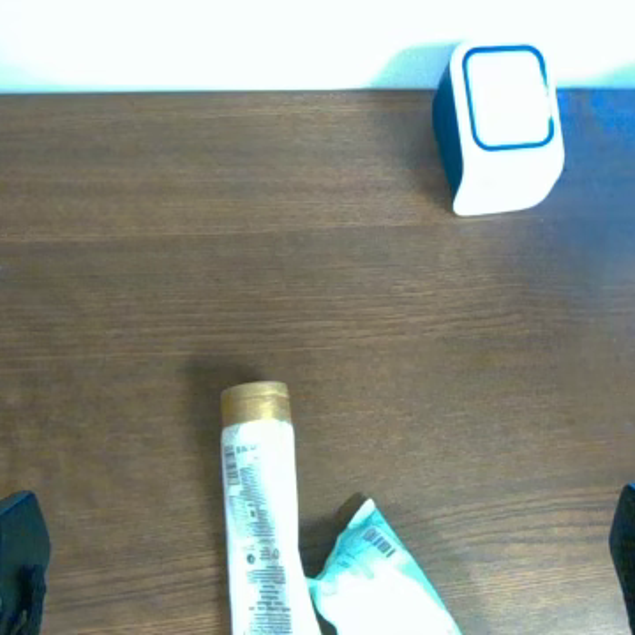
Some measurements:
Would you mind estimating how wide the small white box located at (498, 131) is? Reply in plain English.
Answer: It's about 0.099 meters across.
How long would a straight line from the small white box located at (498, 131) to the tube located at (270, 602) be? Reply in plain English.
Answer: Around 0.381 meters, point to point.
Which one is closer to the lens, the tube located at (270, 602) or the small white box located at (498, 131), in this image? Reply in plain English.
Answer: It looks like the tube is nearer.
